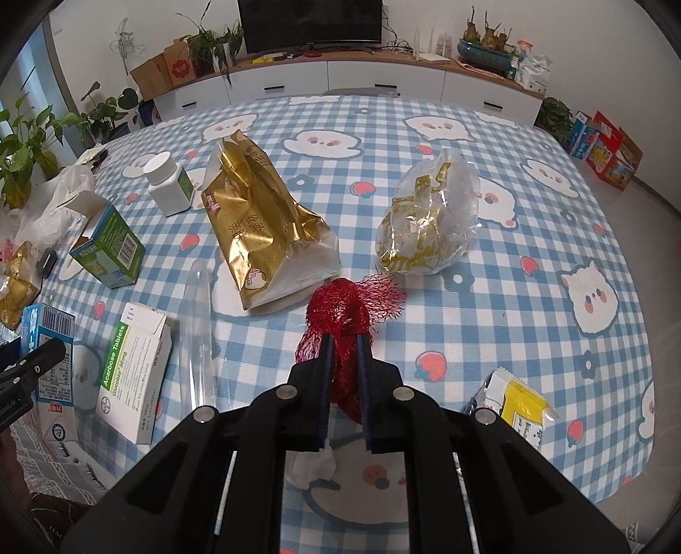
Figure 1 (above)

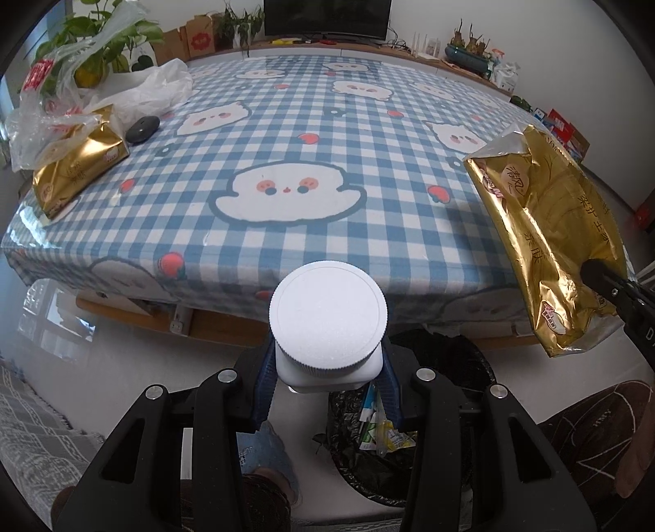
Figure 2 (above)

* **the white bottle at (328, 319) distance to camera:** 74 millimetres.
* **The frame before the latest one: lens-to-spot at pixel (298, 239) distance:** 158 millimetres.
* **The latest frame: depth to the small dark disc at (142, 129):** 238 millimetres.
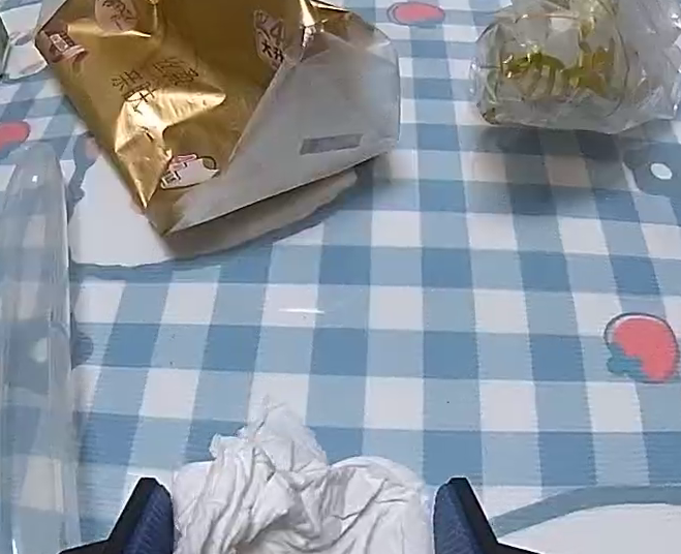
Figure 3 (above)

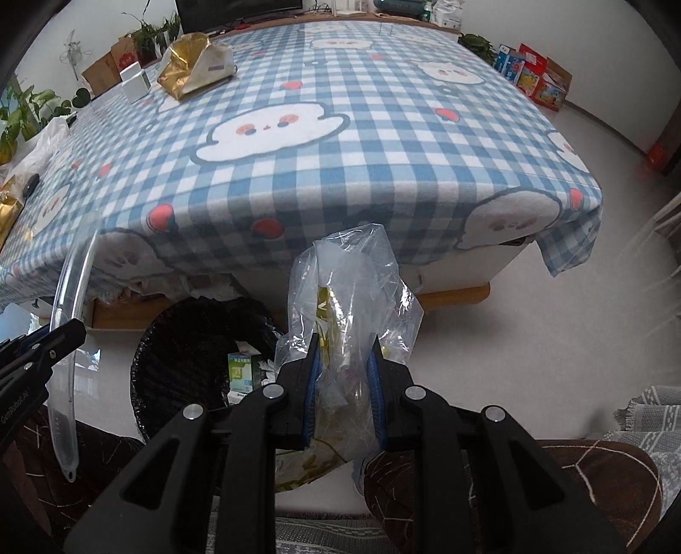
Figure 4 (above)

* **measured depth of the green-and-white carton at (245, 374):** 441 millimetres.
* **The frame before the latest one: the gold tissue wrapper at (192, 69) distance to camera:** 232 millimetres.
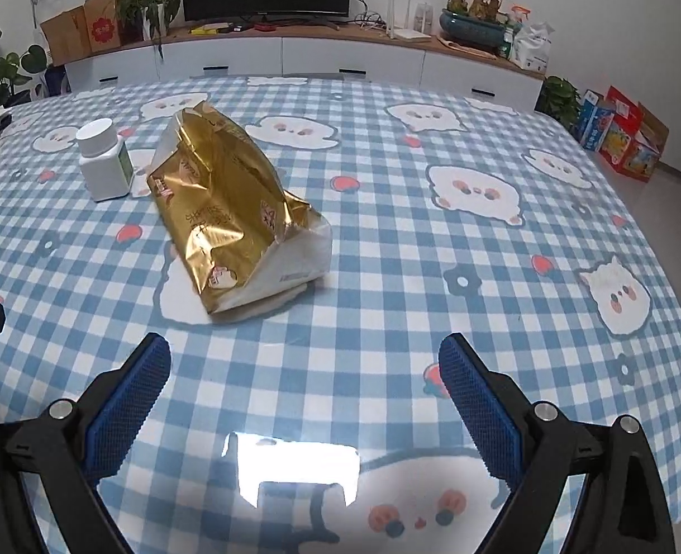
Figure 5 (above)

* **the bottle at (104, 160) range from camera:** 230 millimetres.
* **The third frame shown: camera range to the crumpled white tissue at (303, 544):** 118 millimetres.
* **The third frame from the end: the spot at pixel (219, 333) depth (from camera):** 177 millimetres.
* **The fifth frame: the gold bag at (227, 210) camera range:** 241 millimetres.
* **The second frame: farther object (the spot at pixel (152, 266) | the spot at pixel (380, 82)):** The spot at pixel (380, 82).
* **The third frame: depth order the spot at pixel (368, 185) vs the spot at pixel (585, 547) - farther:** The spot at pixel (368, 185).
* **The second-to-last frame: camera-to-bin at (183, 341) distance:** 364 millimetres.
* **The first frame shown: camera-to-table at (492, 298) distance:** 200 millimetres.
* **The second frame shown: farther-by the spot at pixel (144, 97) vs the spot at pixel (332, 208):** 39 millimetres.
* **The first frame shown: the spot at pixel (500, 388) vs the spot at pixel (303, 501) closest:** The spot at pixel (303, 501).
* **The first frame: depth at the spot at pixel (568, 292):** 196 millimetres.
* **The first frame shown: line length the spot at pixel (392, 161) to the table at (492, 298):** 194 millimetres.
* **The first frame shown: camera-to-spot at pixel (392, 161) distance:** 293 millimetres.
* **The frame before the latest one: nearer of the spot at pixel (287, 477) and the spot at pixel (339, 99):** The spot at pixel (287, 477).
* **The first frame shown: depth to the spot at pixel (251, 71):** 1008 millimetres.
